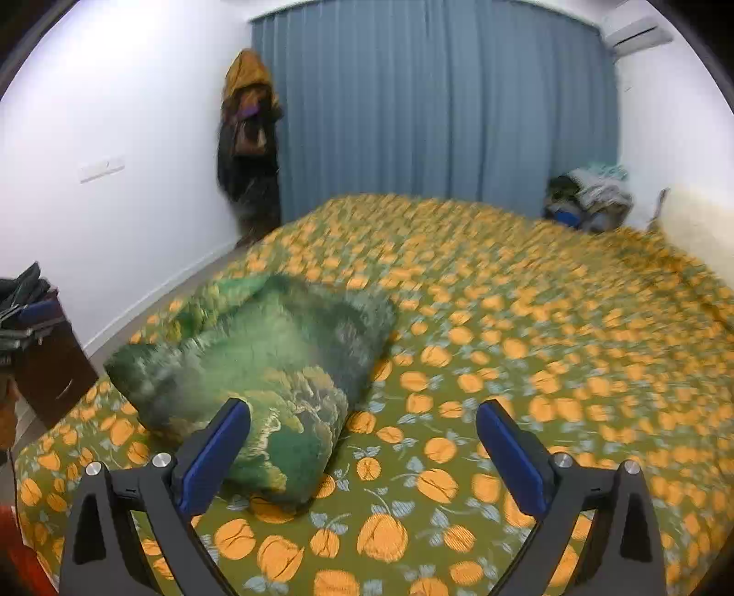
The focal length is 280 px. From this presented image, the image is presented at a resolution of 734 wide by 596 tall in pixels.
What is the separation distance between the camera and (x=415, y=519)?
22.0 cm

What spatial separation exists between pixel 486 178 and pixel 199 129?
221.6cm

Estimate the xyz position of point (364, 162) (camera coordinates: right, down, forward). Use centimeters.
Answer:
(1.6, -124.4, 204.6)

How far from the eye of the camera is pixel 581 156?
148.0 cm

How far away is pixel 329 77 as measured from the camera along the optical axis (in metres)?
1.672

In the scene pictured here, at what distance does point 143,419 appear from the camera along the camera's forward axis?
7.95 inches

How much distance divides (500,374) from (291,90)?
261.2 cm

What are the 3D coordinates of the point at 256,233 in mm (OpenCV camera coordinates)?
(-954, -737, 2334)

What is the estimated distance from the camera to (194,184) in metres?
1.658

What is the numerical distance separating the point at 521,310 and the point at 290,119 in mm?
2431

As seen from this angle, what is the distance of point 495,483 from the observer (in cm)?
24.3

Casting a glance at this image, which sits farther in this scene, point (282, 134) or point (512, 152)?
point (282, 134)

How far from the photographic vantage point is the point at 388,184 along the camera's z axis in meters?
2.095

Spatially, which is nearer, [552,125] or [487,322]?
[487,322]

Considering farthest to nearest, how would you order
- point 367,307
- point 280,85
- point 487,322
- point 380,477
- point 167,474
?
point 280,85 > point 487,322 > point 367,307 > point 380,477 > point 167,474

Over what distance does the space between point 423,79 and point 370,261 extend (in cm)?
183.8

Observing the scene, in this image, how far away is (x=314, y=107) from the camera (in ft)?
6.096
